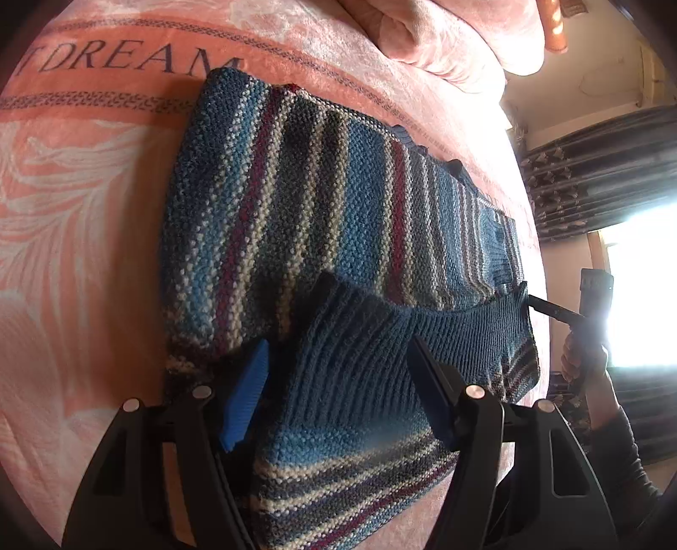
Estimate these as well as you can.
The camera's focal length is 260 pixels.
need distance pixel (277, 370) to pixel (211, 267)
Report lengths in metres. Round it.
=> 0.06 m.
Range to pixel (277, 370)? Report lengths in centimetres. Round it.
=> 12 cm.
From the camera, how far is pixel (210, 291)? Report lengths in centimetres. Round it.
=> 10 cm.
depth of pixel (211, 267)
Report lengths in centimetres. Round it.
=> 11 cm.
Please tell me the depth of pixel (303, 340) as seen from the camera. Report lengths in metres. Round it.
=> 0.12 m.
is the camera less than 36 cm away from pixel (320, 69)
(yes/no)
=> Yes.
